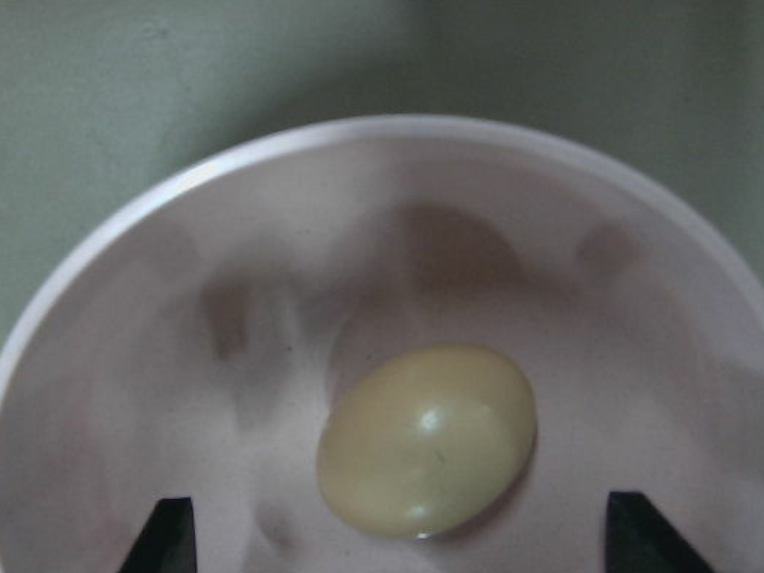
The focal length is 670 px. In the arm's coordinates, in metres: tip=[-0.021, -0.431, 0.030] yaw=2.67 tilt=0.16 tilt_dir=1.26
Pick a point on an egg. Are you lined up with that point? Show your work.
Egg: pixel (428, 439)
Where the gripper would land: (395, 513)
Error right in the image ≈ 0.008 m
Error up in the image ≈ 0.019 m
Image right, in the arm's axes = (cos(yaw), sin(yaw)) = (cos(2.67), sin(2.67)) = (-0.891, 0.454)
Image up, in the arm's axes = (-sin(yaw), cos(yaw)) = (-0.454, -0.891)
Move = error right * image right + error up * image up = 0.008 * (-0.891, 0.454) + 0.019 * (-0.454, -0.891) = (-0.016, -0.013) m
Target = tip + move = (-0.021, -0.431) + (-0.016, -0.013) = (-0.037, -0.444) m
Distance to move = sqrt((-0.016)^2 + (-0.013)^2) = 0.021 m
Lined up (within 0.02 m)? 0.021 >= 0.02, so no
